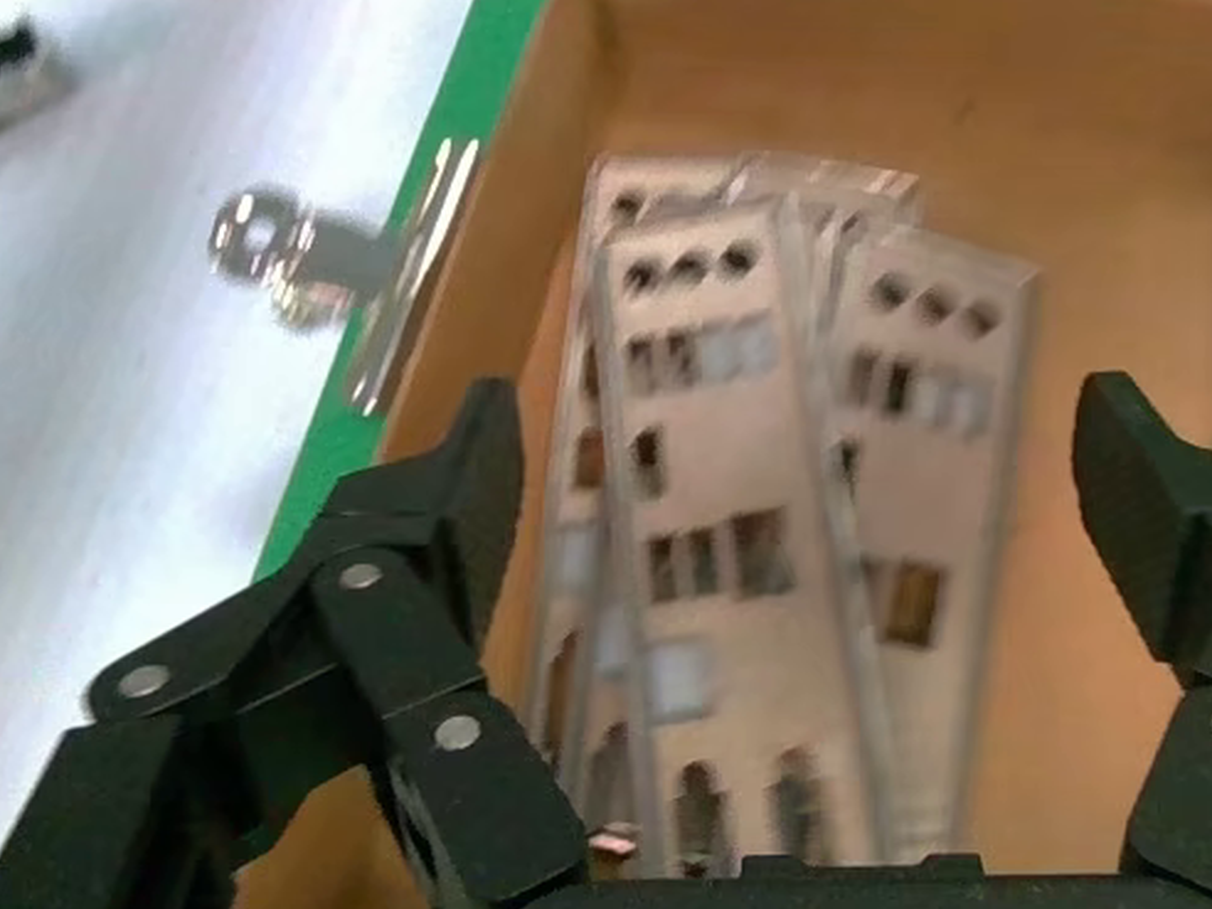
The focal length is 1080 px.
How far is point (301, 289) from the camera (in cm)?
27.5
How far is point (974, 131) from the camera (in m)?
0.28
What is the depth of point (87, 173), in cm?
43.8
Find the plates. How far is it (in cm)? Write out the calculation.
Pixel: (737, 498)
Endpoints: (551, 498), (998, 553)
Apparent size = √((998 - 551)² + (553 - 498)²) = 450 px
Real size ≈ 9.9 cm
Depth = focal length · real size / apparent size = 1080 · 9.9 / 450 = 23.8 cm
